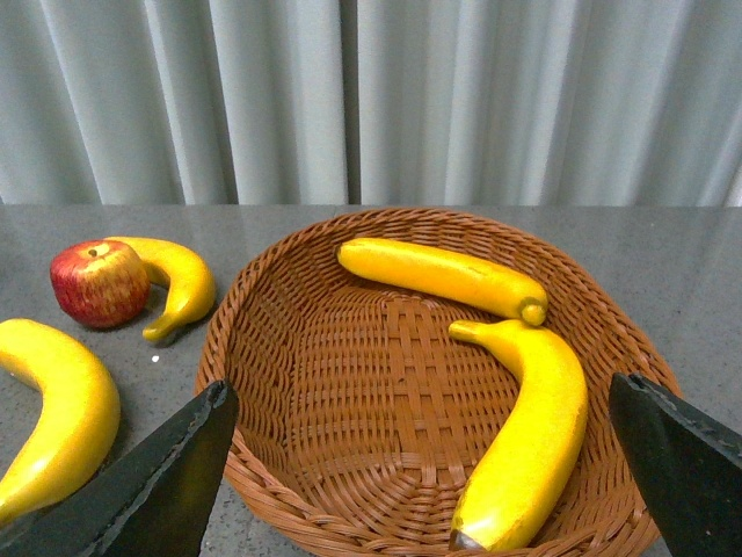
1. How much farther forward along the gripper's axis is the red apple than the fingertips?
24 cm
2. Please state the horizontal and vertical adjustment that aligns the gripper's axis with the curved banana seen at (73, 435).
17 cm left and 13 cm down
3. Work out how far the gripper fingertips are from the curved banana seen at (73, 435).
23 cm
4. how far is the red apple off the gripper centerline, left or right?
23 cm left
